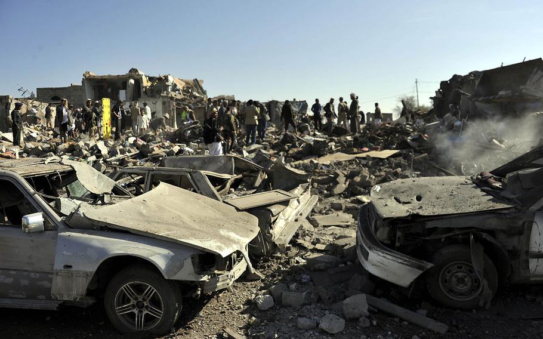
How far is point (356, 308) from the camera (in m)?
3.812
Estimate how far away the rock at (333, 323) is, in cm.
365.6
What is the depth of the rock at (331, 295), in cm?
442.2
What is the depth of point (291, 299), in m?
4.176
